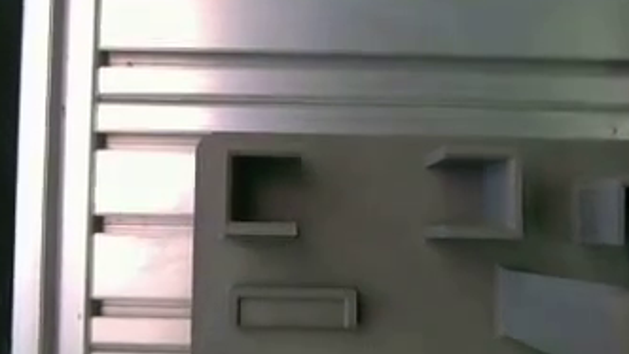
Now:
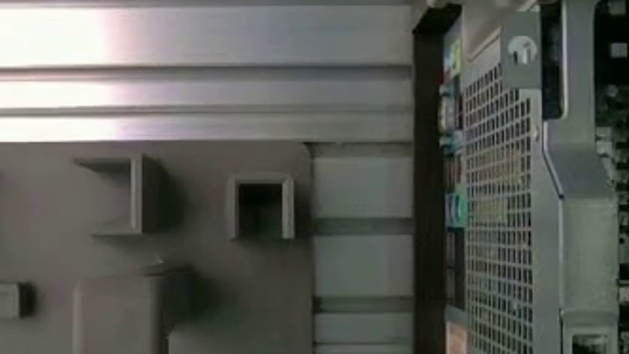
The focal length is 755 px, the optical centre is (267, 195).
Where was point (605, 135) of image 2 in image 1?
out of view
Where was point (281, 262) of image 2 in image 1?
out of view
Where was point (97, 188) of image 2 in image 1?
[432, 187]
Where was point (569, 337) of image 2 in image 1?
out of view
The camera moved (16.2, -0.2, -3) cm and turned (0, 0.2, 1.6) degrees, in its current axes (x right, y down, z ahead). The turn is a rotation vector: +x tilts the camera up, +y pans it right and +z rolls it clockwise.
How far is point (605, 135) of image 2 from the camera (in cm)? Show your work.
Match in image 1: out of view, so can't triangulate
Depth ≈ 35.8 cm
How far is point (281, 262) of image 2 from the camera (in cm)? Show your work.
Match in image 1: out of view, so can't triangulate
Depth ≈ 38.0 cm
